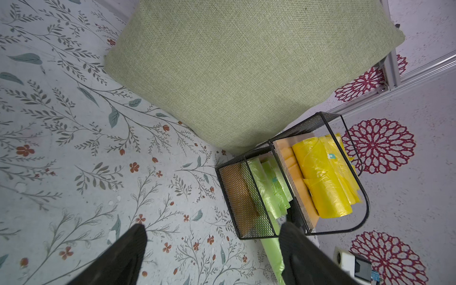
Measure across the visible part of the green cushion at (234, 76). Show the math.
Physical span ≈ 45.1 cm
Edges: (112, 76), (356, 76)
Span in the image = 356 − 112 = 244 px
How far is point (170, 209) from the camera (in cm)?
28.4
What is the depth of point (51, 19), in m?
0.268
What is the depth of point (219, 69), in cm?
23.4
